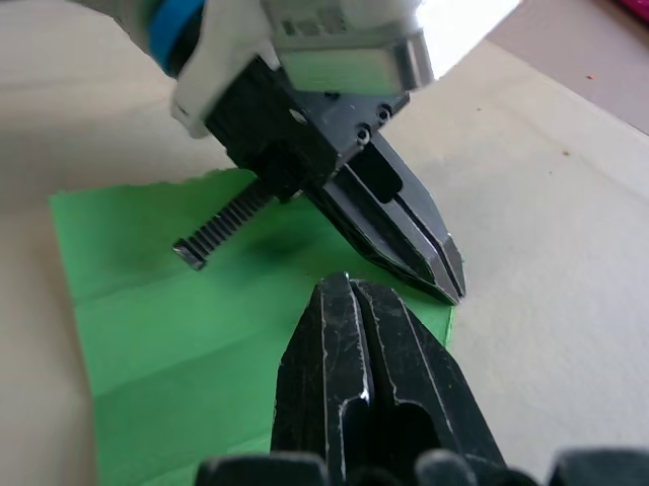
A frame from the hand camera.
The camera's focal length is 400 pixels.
Camera-to-point at 545,112 range in millimetres? Return JSON. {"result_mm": 226}
Taking the point at 87,357 as the closer one, how much farther is the point at 605,128 in millimetres? Return JSON. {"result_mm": 94}
Relative to the camera, is the point at 551,124 farther off than the point at 242,118? Return JSON. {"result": true}
For the log: distance between the point at 255,104 and the point at 87,357 in millimetres? Return JSON. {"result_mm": 97}
How much distance separates the camera from the point at 255,104 in millimetres? Return JSON. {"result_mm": 124}
In this picture, how far from the camera is the point at 609,127 in millimetres? Return JSON. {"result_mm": 221}
